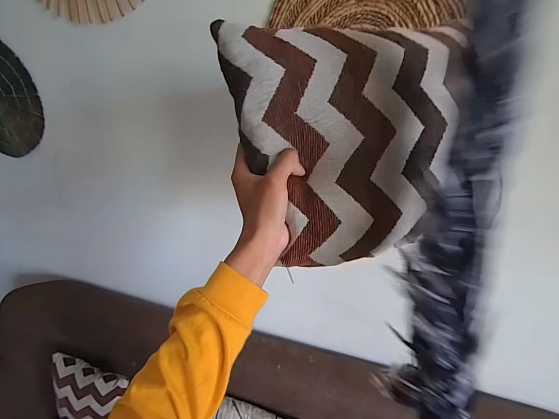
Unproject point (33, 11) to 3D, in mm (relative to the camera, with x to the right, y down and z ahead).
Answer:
(-662, -532, 785)

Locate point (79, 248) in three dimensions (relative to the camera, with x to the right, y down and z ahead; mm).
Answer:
(-953, 188, 1413)

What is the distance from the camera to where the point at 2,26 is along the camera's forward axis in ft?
2.410

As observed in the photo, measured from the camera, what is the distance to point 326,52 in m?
0.321

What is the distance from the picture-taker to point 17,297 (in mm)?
1009

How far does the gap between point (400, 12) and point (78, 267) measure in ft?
5.428

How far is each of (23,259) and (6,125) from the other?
0.651 m

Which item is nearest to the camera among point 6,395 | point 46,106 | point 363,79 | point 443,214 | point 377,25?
point 443,214

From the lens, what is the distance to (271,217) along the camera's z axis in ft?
1.095

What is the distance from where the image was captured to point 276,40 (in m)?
0.317

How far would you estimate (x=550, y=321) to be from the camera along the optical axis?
0.873 metres

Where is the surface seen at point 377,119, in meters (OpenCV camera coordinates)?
(0.095, -0.089, 0.328)

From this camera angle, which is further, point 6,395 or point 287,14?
point 6,395

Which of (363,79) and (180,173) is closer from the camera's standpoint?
(363,79)

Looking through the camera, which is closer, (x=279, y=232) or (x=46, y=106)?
(x=279, y=232)

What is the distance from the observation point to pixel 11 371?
986 mm

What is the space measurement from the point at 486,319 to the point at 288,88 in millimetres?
944

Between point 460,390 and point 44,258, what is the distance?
1.569 metres

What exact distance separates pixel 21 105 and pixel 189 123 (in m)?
0.477

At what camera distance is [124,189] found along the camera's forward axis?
4.434 ft

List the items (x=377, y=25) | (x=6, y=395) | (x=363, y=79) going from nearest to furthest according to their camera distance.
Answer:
1. (x=363, y=79)
2. (x=377, y=25)
3. (x=6, y=395)

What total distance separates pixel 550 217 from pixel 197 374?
888 millimetres

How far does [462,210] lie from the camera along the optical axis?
0.277 m
